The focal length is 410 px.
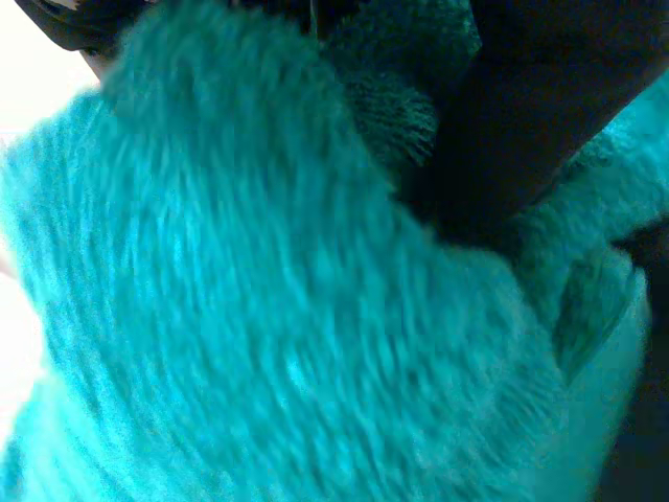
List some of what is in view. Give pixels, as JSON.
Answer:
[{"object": "teal cloth", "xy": [262, 313]}]

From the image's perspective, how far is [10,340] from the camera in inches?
13.19
